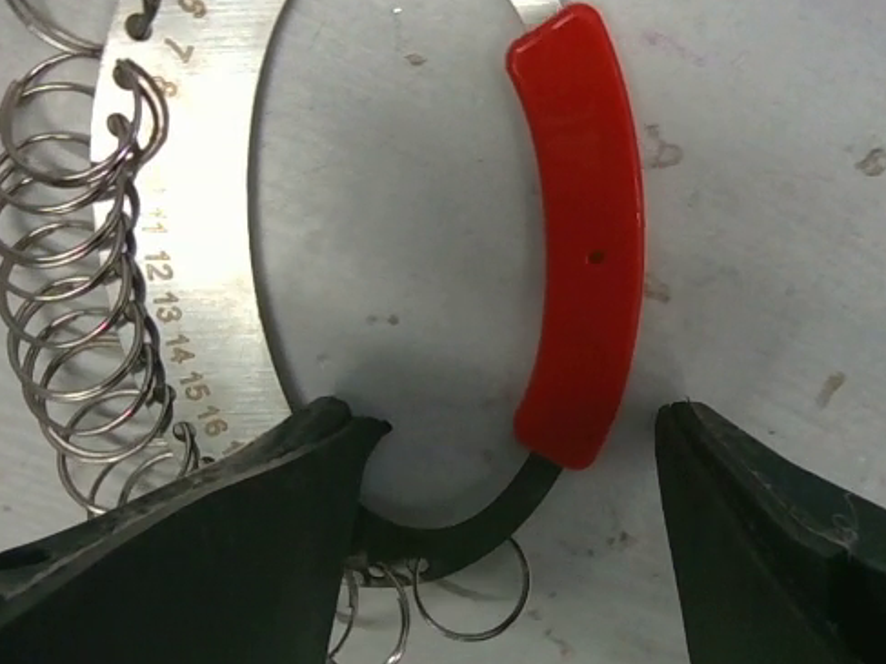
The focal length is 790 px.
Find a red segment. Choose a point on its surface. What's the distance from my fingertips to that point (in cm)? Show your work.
Where the fingertips would meet: pixel (505, 410), depth ~ 14.9 cm
Red segment: pixel (563, 60), depth ~ 12.8 cm
Ahead = object depth - fingertip depth = 12.8 - 14.9 = -2.1 cm
Right of the fingertips ~ 1.0 cm
Down from the fingertips ~ -5.9 cm
Distance = sqrt(ahead**2 + right**2 + down**2) = sqrt((-2.1)**2 + 1.0**2 + (-5.9)**2) = 6.3 cm
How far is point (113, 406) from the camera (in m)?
0.149
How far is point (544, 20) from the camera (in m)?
0.128
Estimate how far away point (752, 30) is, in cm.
13.0
